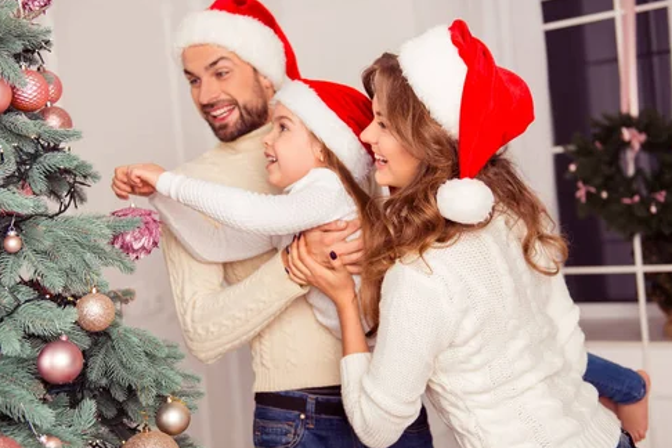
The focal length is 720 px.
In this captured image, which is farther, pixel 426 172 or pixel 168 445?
pixel 426 172

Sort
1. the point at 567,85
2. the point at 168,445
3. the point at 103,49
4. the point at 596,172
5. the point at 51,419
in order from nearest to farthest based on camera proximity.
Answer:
the point at 51,419, the point at 168,445, the point at 103,49, the point at 596,172, the point at 567,85

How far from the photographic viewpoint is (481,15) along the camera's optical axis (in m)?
3.05

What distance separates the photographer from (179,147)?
266 cm

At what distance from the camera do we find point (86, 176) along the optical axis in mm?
1234

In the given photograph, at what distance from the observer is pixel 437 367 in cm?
131

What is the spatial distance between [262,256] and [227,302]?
8.6 inches

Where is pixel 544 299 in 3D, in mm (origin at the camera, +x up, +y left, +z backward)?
(-156, -431, -1492)

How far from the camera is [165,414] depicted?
1241mm

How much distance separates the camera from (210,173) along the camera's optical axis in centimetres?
173

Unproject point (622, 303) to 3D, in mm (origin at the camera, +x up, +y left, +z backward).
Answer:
(-365, -1315, -3298)

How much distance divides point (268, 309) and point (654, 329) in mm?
2155

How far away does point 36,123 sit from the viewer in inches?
45.6

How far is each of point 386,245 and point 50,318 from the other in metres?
0.61

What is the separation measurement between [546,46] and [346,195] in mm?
2089

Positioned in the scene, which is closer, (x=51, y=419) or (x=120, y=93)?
(x=51, y=419)

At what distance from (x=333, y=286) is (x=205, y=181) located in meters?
0.35

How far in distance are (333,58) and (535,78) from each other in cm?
92

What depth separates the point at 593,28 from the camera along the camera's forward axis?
10.8 ft

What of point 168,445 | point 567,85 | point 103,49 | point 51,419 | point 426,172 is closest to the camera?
point 51,419

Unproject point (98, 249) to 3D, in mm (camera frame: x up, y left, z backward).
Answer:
(-42, 388, -1186)

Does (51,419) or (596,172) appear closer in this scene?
(51,419)

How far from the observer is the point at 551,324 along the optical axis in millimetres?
1431
